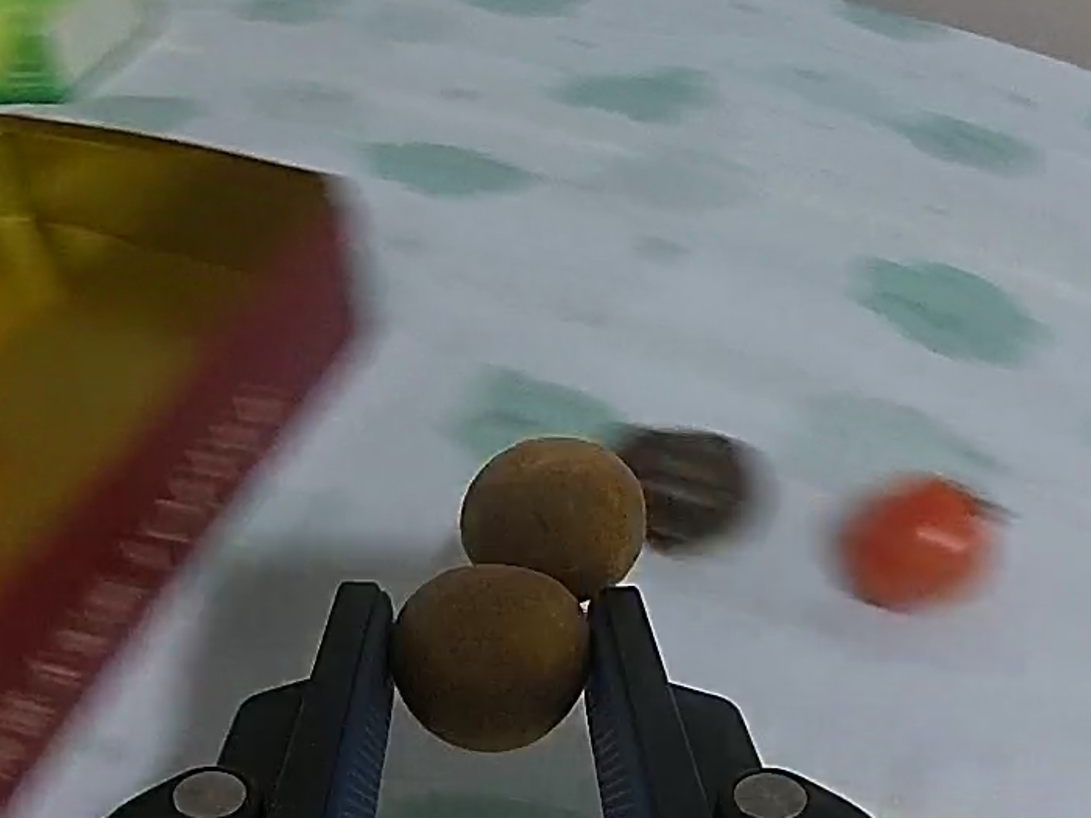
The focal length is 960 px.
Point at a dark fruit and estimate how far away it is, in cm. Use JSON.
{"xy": [689, 479], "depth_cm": 21.3}
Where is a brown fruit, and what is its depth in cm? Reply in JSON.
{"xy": [487, 656], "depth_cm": 10.9}
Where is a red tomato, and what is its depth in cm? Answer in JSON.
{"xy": [917, 538], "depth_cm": 20.2}
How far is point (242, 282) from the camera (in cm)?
31.1
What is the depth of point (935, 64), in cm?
43.3
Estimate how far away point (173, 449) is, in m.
0.211
